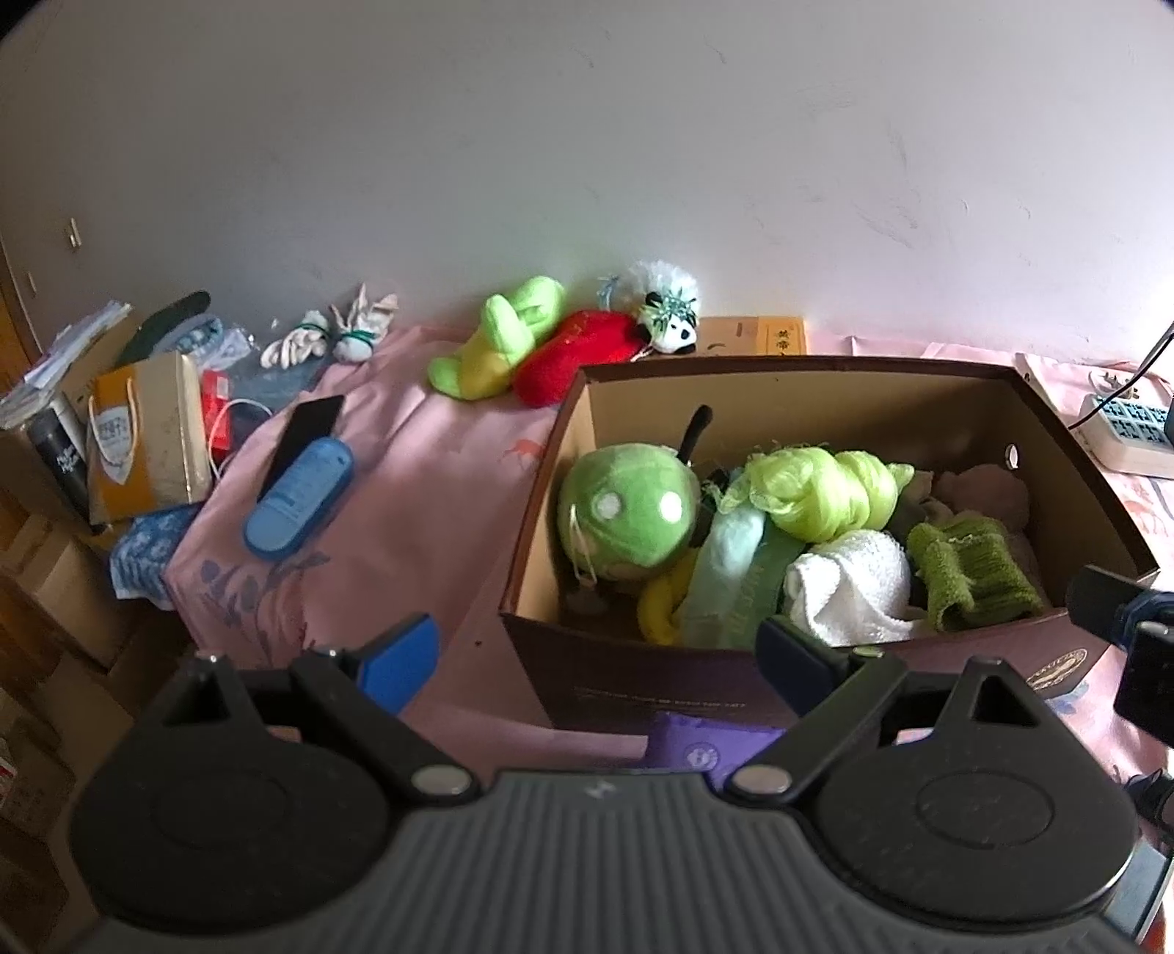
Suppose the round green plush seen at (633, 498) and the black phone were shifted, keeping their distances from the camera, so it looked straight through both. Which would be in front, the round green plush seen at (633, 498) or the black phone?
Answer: the round green plush
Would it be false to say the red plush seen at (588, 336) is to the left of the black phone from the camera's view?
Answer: yes
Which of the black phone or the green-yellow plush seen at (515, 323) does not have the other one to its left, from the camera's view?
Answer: the black phone
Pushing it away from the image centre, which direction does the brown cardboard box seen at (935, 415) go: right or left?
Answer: right
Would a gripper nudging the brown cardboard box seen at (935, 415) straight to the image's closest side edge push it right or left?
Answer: right
